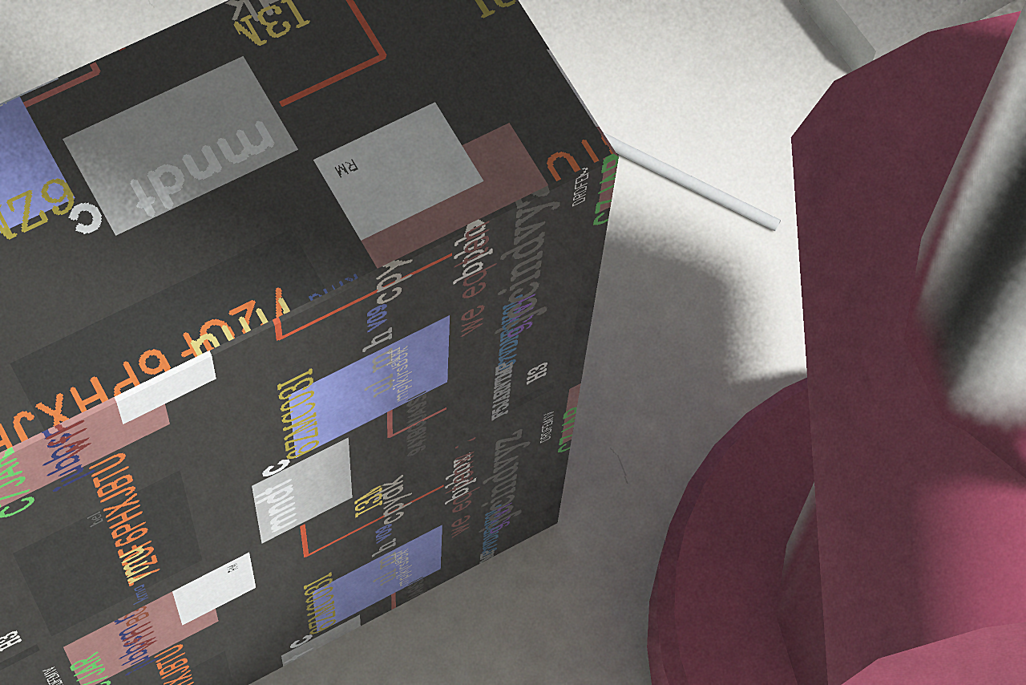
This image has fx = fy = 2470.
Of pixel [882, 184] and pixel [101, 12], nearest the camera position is pixel [882, 184].
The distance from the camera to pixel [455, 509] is 596 millimetres.
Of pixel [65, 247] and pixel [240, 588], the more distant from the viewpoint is pixel [240, 588].
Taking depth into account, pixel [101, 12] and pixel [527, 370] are 234 millimetres apart.
